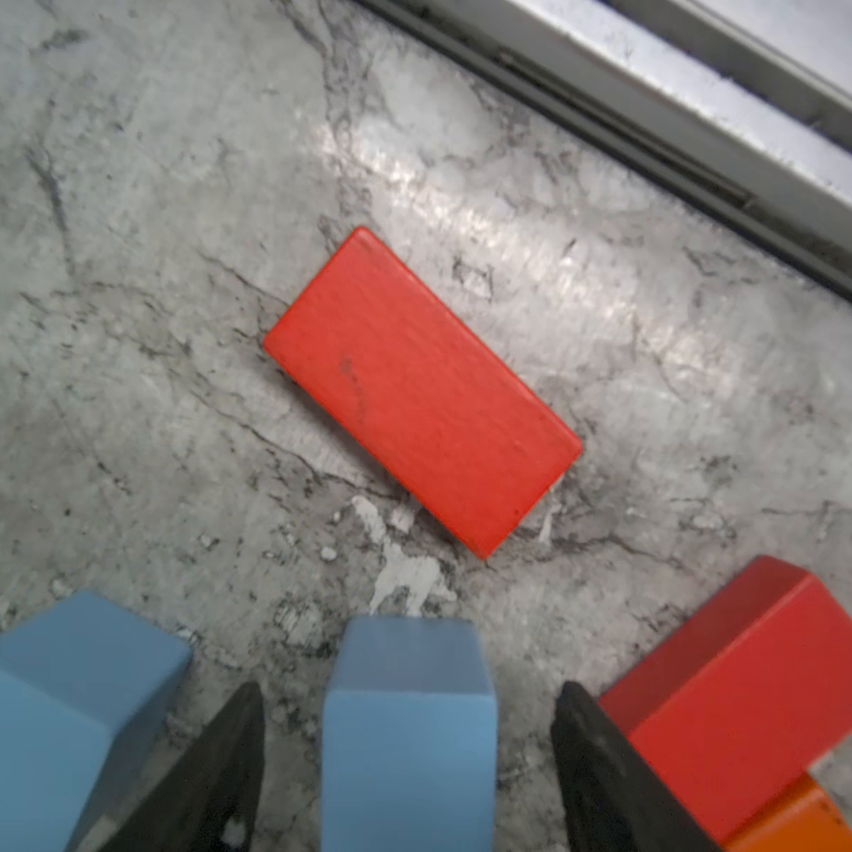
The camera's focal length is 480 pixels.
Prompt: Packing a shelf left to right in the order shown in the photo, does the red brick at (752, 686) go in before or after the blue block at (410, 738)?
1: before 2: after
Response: 2

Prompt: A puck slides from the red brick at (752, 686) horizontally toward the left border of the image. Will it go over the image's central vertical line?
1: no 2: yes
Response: 2

